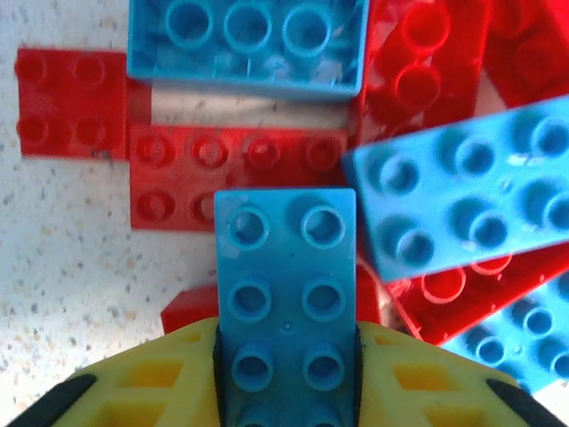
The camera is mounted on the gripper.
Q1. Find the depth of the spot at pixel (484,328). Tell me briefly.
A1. Around 0.104 metres.

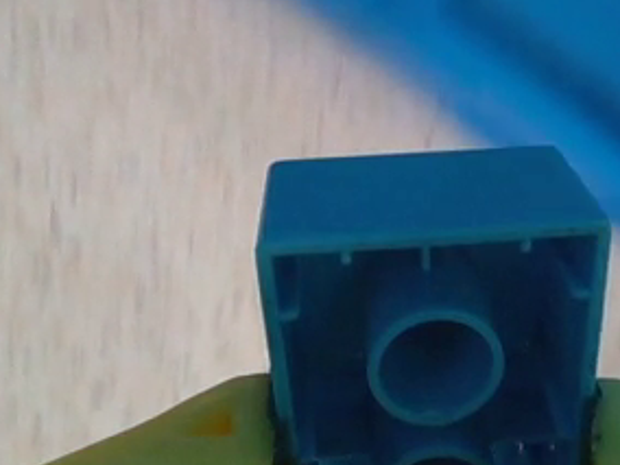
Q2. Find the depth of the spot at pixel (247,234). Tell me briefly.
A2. Around 0.292 metres.

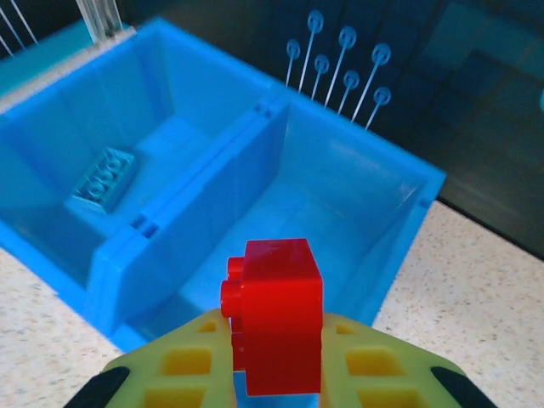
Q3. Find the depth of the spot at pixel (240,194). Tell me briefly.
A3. Around 0.307 metres.

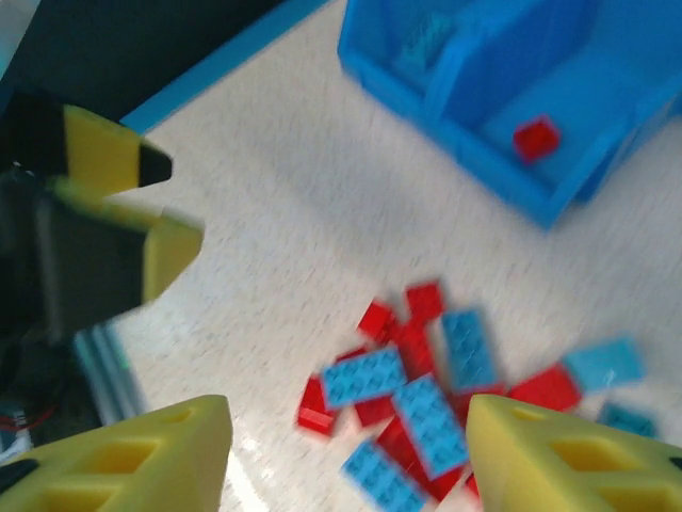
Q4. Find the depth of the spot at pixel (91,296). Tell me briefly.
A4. Around 0.160 metres.

